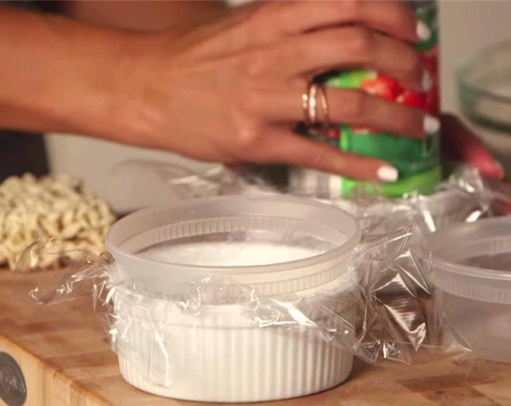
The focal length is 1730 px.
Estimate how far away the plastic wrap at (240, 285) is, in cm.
86.4
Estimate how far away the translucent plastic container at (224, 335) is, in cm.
85.6
